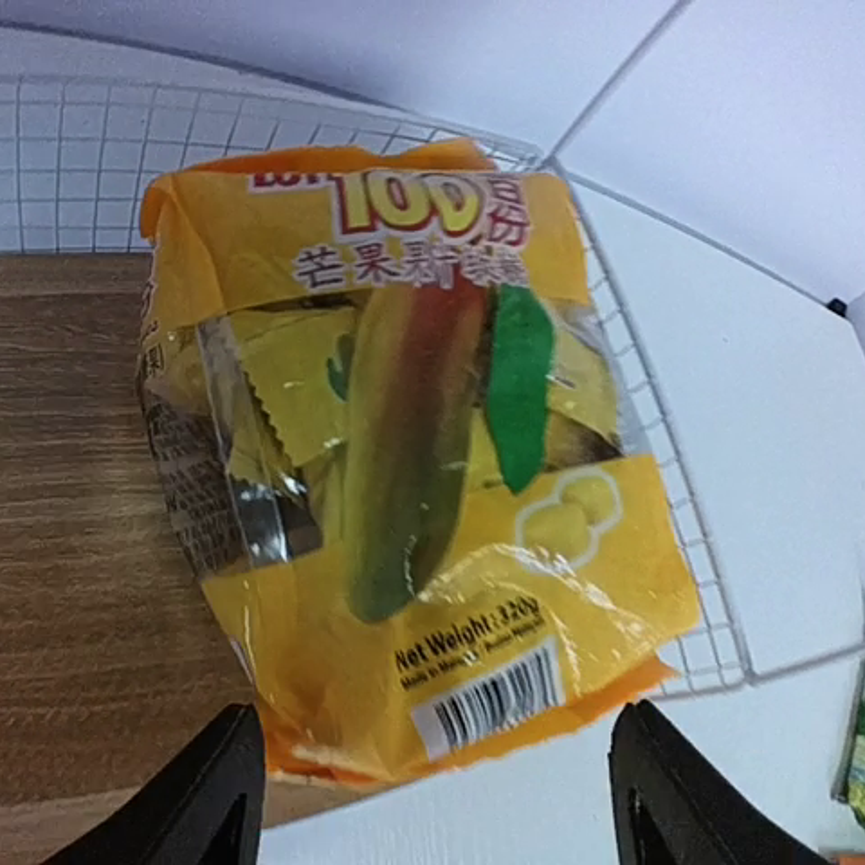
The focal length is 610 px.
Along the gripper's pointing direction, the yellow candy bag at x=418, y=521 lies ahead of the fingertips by 2in.
